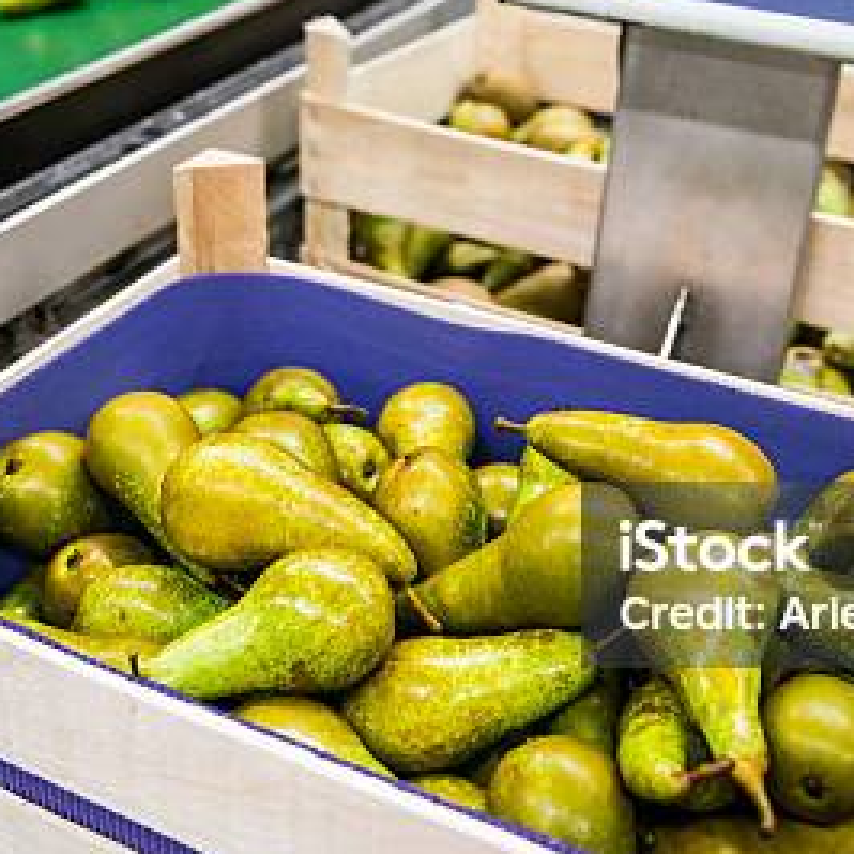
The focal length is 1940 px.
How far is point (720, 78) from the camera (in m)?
0.796
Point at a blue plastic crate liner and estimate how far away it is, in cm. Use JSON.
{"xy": [534, 383], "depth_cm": 77.5}
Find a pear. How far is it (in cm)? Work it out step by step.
Pixel: (662, 463)
Opposite edges: (499, 422), (772, 496)
Size in the image = sqrt((772 - 499)^2 + (496 - 422)^2) = 283 px
Real size: about 9.7 cm
Distance = focal length * real size / size in the image = 1940 * 9.7 / 283 = 66.5 cm
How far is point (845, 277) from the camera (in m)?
0.864
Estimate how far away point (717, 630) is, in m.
0.609
